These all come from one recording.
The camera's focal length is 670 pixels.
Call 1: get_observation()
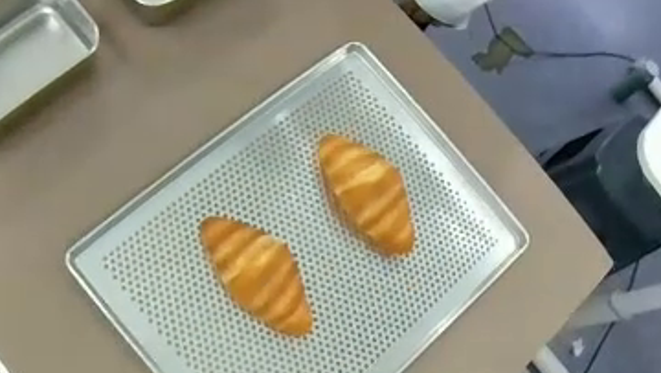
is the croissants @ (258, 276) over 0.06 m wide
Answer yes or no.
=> yes
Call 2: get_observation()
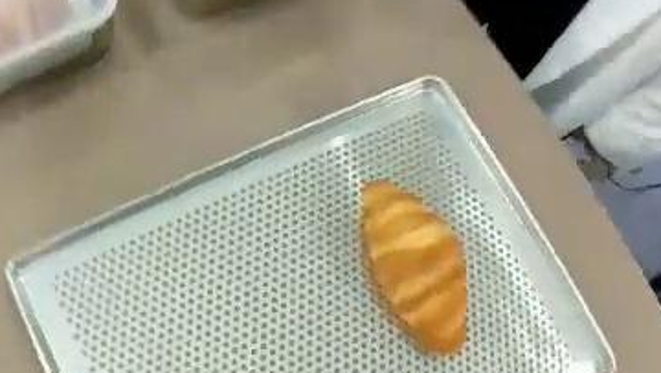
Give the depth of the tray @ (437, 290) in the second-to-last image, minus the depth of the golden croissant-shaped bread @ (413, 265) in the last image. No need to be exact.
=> 0.22 m
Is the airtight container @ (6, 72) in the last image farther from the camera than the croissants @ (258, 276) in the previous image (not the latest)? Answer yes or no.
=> no
